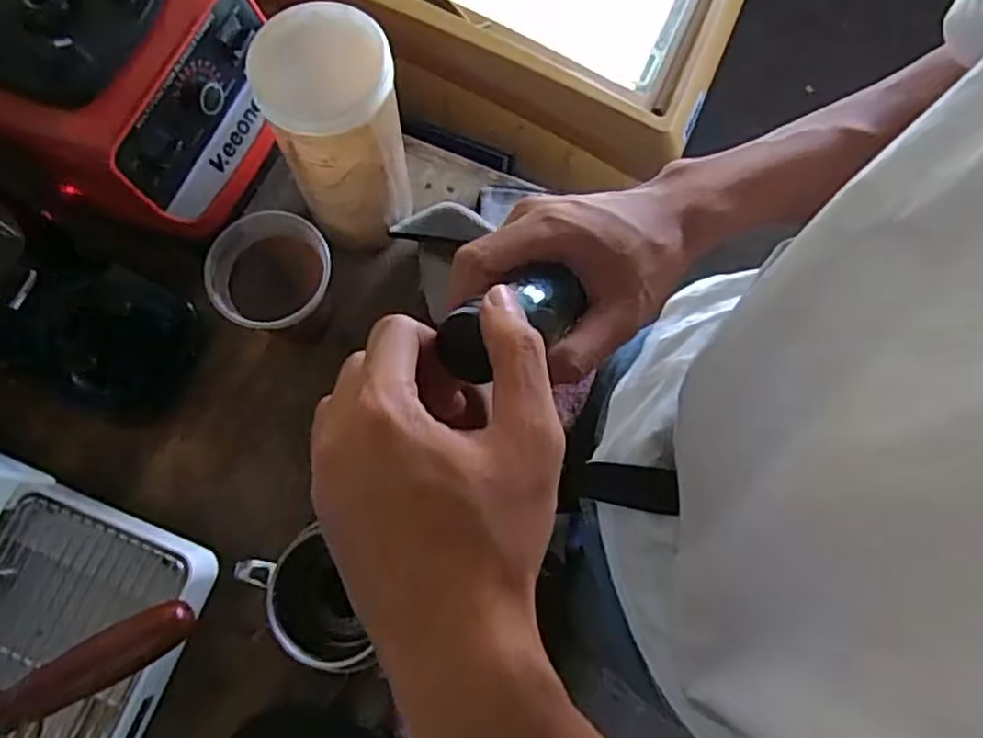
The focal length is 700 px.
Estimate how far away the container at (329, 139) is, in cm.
53.0
